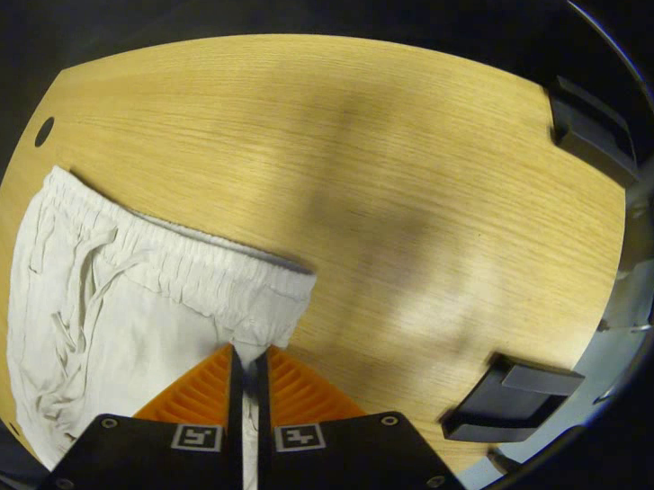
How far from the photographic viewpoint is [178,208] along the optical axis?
0.164 m

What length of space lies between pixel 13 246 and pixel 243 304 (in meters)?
0.349

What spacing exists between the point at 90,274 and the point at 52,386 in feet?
0.582

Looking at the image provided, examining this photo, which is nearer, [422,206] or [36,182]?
[422,206]

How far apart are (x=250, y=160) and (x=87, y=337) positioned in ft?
0.636

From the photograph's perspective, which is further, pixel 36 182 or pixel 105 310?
pixel 36 182

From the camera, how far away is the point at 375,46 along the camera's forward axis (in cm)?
16.1

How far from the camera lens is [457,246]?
0.138 metres

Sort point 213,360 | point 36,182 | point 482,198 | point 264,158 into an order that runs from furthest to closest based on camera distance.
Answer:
point 36,182
point 264,158
point 482,198
point 213,360

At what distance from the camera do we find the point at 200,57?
0.609ft

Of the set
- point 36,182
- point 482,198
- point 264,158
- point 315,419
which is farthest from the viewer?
point 36,182

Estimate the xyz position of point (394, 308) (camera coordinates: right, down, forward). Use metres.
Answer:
(0.035, 0.036, 0.139)

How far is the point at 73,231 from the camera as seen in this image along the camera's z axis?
16.3cm

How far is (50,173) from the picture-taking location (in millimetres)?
170

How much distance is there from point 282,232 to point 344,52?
0.153 m

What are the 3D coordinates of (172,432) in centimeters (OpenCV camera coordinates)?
(-3.9, 6.5, 5.9)

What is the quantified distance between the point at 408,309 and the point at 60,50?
0.648 metres

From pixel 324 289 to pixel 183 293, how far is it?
0.079 m

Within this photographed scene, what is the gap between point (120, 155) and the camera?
0.181 m

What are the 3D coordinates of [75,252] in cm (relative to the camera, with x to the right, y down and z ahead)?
(-19.0, 1.0, 15.9)

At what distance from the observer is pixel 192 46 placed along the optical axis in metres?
0.192

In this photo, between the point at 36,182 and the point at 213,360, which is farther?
the point at 36,182

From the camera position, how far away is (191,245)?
151 millimetres
